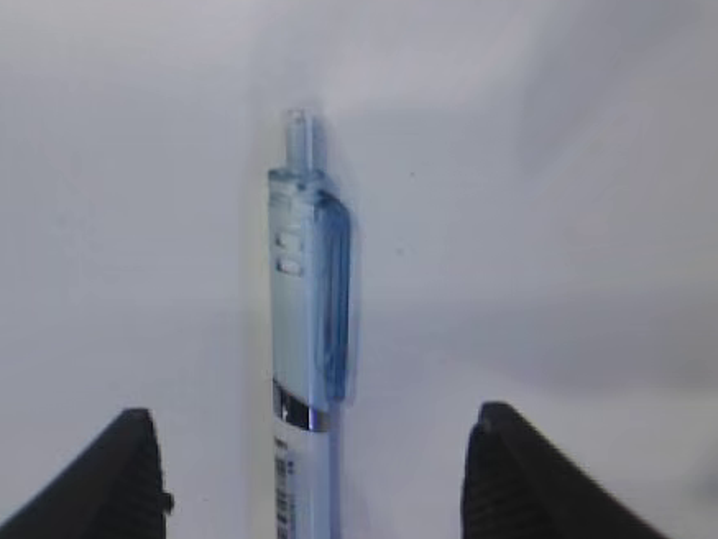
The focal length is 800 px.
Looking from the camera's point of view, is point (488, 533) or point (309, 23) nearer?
point (488, 533)

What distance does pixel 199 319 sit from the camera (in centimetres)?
16.4

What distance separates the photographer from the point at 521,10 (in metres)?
0.151

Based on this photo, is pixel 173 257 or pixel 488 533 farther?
pixel 173 257

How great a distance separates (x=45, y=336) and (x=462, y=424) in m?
0.089

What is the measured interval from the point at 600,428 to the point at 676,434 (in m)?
0.016

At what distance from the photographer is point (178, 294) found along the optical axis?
6.39 inches

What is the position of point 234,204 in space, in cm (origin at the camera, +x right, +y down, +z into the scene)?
(-2.5, -1.3, 15.8)

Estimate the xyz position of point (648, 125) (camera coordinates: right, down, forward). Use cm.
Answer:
(5.5, -2.8, 15.8)

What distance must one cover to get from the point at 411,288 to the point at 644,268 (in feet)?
0.153

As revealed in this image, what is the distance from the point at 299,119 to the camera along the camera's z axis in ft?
0.504

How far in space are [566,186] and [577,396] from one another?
0.146 feet

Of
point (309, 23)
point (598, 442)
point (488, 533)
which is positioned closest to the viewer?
point (488, 533)

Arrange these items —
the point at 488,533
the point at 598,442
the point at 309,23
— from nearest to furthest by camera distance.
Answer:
the point at 488,533
the point at 309,23
the point at 598,442

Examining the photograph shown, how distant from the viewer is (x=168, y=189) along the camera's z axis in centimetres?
15.7

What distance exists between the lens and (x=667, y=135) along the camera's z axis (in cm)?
15.9

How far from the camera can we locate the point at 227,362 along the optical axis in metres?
0.166

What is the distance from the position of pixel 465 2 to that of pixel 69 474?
0.107 metres

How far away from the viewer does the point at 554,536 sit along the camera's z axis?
0.278ft

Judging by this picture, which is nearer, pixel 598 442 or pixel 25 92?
pixel 25 92

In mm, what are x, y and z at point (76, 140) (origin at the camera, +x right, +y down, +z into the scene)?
(-55, -25, 154)

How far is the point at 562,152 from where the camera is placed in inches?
6.25

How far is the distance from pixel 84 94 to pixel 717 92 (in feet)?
0.394
